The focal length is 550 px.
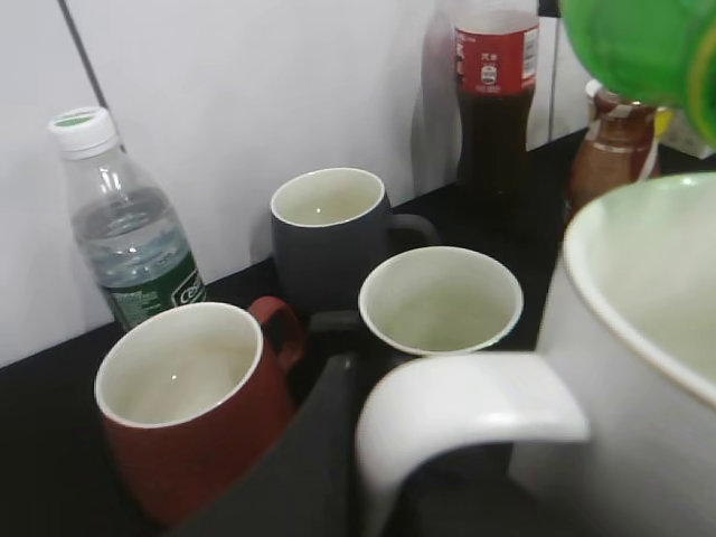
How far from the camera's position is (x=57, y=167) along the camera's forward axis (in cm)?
33.4

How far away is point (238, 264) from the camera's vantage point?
43.3 centimetres

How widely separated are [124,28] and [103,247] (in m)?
0.13

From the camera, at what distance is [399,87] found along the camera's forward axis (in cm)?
43.1

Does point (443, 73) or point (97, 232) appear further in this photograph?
point (443, 73)

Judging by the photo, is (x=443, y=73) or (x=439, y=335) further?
(x=443, y=73)

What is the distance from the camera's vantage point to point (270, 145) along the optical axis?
0.40m

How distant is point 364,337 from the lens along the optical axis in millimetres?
273

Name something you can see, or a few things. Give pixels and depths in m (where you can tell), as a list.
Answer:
- water bottle [128, 235]
- grey mug [330, 231]: 0.335 m
- paper cup [442, 297]: 0.307 m
- red mug [185, 415]
- cola bottle [491, 90]: 0.399 m

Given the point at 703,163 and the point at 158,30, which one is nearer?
the point at 158,30

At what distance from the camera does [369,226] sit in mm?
345

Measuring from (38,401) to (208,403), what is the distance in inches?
5.04

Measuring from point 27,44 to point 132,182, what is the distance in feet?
0.30

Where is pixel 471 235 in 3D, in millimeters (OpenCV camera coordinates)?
(90, -12, 439)

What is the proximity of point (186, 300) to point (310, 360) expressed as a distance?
8.3 cm

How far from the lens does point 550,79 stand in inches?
20.01

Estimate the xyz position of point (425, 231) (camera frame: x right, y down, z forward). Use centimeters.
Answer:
(4.4, -1.3, 35.8)

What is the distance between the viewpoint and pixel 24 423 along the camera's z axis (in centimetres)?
33.4
